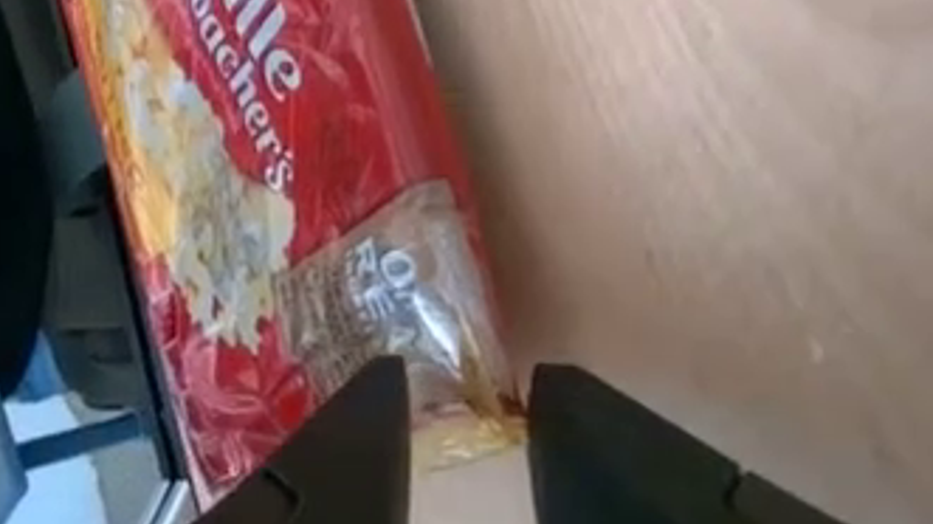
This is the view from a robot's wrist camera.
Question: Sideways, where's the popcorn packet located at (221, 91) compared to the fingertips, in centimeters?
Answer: left: 3.5

